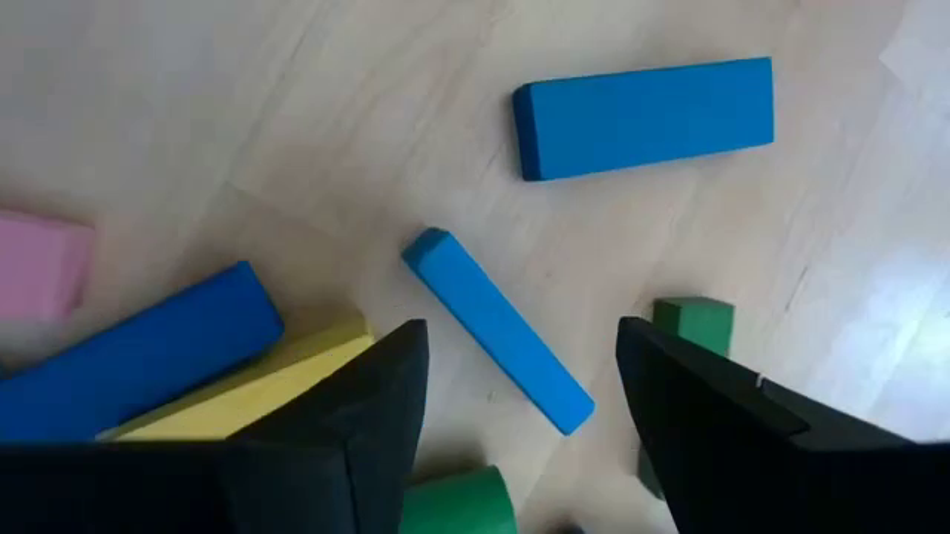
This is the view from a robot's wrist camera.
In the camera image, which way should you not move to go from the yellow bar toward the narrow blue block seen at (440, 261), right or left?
Left
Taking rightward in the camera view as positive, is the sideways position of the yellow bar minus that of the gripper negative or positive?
Negative
